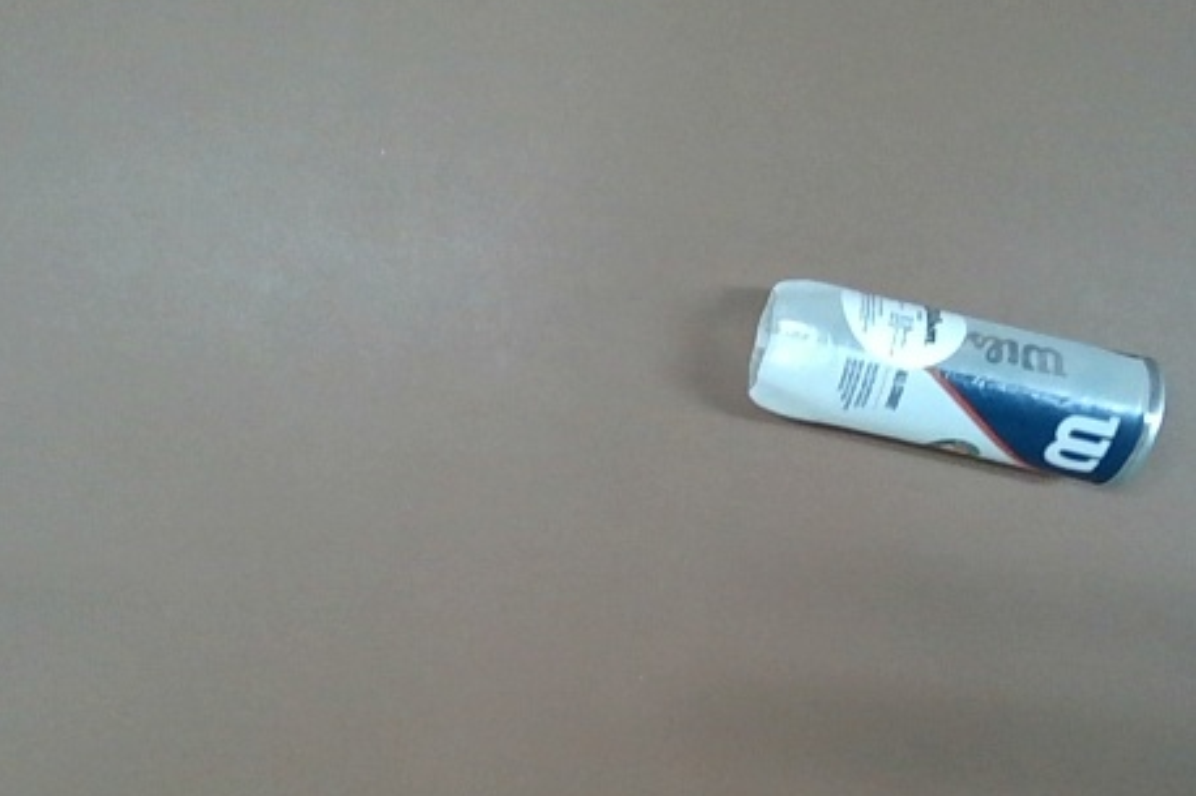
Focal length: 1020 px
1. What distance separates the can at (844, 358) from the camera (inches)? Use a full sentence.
The can at (844, 358) lies at roughly 20.9 in from the camera.
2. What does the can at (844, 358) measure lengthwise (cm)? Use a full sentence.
End to end, the can at (844, 358) spans about 21.9 cm.
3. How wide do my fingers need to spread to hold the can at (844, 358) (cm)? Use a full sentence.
The can at (844, 358) measures 7.1 cm across.
